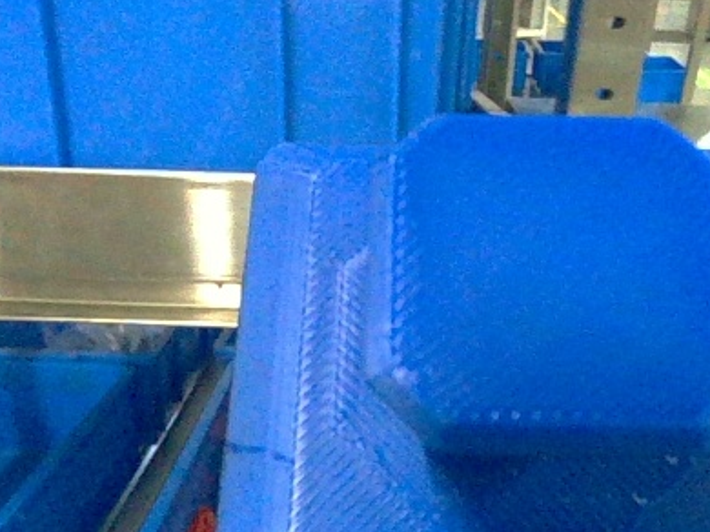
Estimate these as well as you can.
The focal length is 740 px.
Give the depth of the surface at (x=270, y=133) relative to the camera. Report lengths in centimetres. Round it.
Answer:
Roughly 45cm
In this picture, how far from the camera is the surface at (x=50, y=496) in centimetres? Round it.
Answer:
Roughly 84cm
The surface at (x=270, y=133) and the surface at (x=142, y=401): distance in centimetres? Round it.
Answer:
Roughly 79cm
